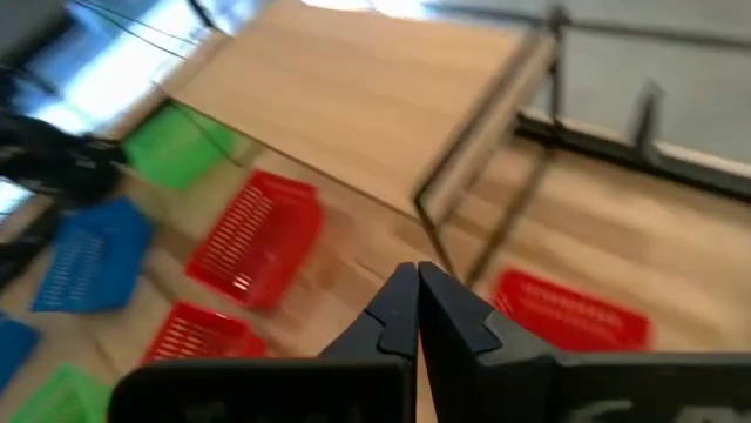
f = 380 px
Query: By how much, and which way, is the red basket at column 249, row 257 off to the side of the gripper? Roughly is fine.
Result: left: 18 centimeters
Query: Distance of the red basket at column 249, row 257 from the lens? Roughly is fine.
Result: 49 centimeters
